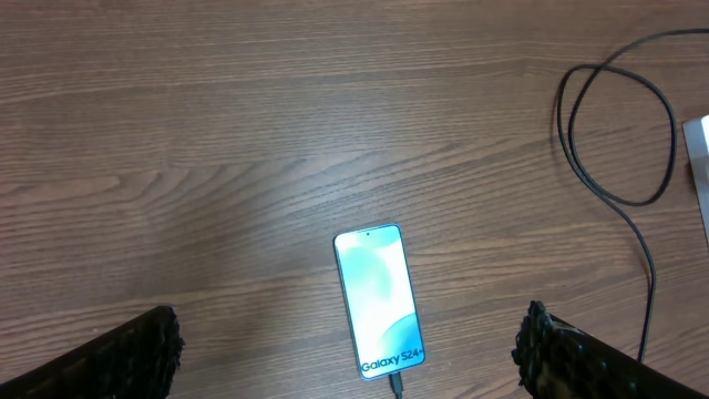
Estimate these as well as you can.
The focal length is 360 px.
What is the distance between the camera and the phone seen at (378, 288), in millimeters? 392 mm.
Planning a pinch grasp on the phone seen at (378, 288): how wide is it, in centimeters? 7.5 cm.
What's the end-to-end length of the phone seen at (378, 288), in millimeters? 157 mm.
